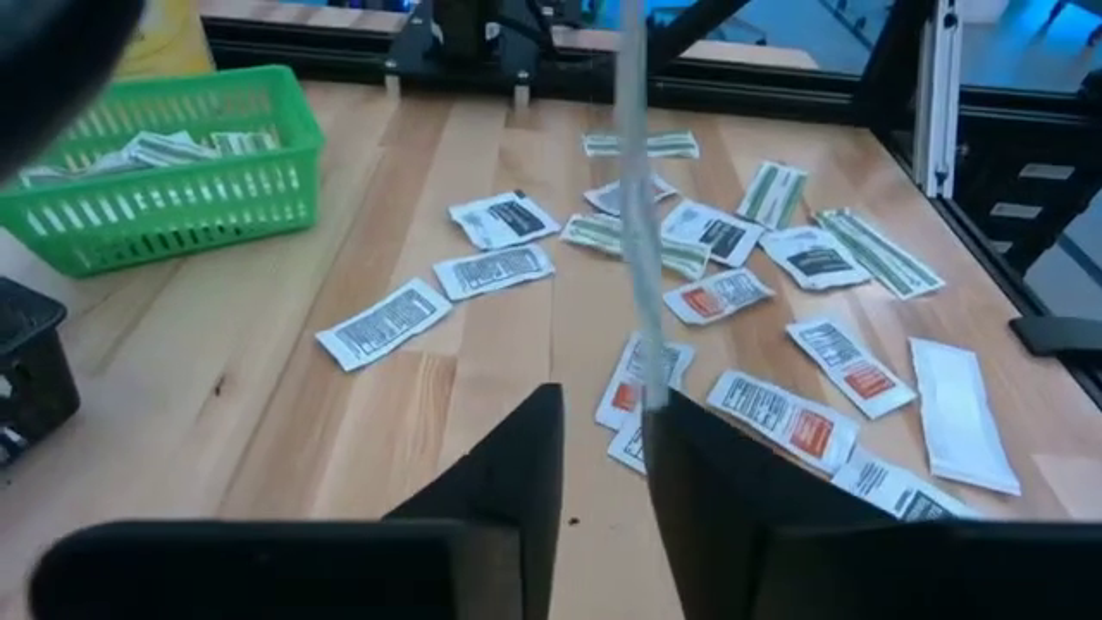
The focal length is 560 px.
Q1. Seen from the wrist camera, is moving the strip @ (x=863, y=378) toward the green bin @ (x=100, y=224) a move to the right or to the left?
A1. Left

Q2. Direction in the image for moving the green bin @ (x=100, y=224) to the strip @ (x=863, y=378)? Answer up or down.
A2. Down

